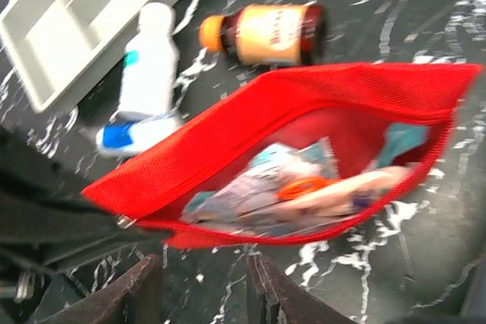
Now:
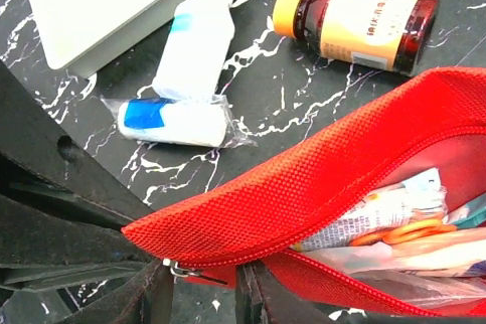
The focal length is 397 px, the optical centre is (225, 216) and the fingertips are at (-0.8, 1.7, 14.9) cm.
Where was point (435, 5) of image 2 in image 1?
[321, 10]
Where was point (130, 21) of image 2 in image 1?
[91, 64]
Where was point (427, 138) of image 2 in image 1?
[283, 116]
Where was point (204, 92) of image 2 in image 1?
[159, 110]
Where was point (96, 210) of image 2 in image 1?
[84, 204]
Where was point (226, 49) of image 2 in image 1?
[174, 70]
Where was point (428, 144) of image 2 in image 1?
[288, 120]
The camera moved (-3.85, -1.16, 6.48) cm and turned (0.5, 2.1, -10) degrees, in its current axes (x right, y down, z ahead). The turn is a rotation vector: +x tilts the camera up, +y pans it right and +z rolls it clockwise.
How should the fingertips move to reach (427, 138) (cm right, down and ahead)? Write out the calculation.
Same point in image 1: (283, 116)
Lens distortion: small
With the camera's turn undone = (283, 116) rotated by (-0.5, -2.1, 10) degrees = (284, 130)
Shift in x = 284 - 427 = -143 px
Pixels from centre = 284 - 225 = 59 px
Depth = (focal length · move right - pixels from centre · move ahead) / shift = (397 · (-3.85) - 59 · 6.48) / (-143) = (-1528.45 - 382.32) / (-143) = -1910.77 / (-143) = 13.4 cm
Right of the camera = (x - centre x) · depth / focal length = (427 - 225) · 13.4 / 397 = 6.8 cm
Down from the camera = (y - centre y) · depth / focal length = (138 - 216) · 13.4 / 397 = -2.6 cm
From the fingertips = (right, down, depth) - fingertips = (6.8, -2.6, 13.4) - (-0.8, 1.7, 14.9) = (7.6, -4.3, -1.5) cm
Between the fingers? no
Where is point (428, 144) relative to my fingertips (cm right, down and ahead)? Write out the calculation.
Same point in image 1: (288, 120)
Lens distortion: small
With the camera's turn undone = (288, 120) rotated by (-0.5, -2.1, 10) degrees = (288, 135)
Shift in x = 288 - 428 = -140 px
Pixels from centre = 288 - 225 = 63 px
Depth = (focal length · move right - pixels from centre · move ahead) / shift = (397 · (-3.85) - 63 · 6.48) / (-140) = (-1528.45 - 408.24) / (-140) = -1936.69 / (-140) = 13.8 cm
Right of the camera = (x - centre x) · depth / focal length = (428 - 225) · 13.8 / 397 = 7.1 cm
Down from the camera = (y - centre y) · depth / focal length = (144 - 216) · 13.8 / 397 = -2.5 cm
From the fingertips = (right, down, depth) - fingertips = (7.1, -2.5, 13.8) - (-0.8, 1.7, 14.9) = (7.9, -4.2, -1.1) cm
Between the fingers? no
